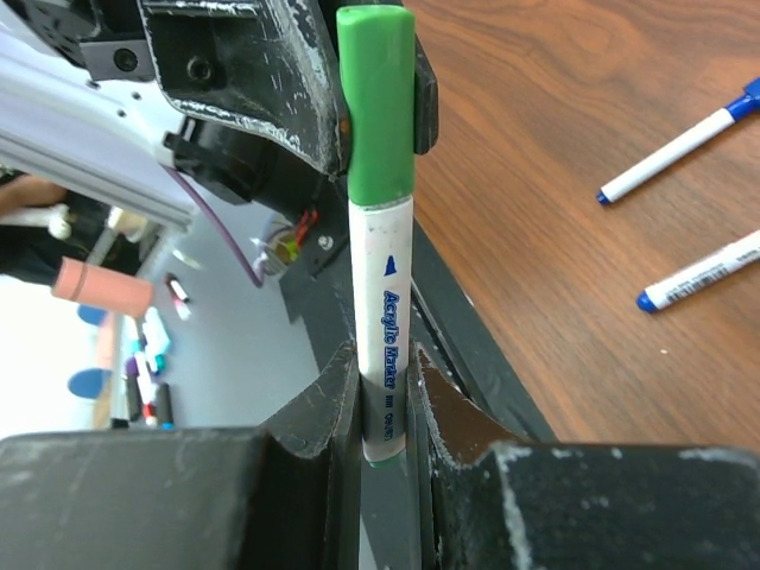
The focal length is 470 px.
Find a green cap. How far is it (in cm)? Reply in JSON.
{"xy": [375, 35], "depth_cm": 6.9}
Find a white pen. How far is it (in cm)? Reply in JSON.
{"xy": [742, 252], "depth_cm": 20.5}
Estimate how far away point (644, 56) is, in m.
0.28
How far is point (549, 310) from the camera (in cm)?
27.5
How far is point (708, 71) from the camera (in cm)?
24.8
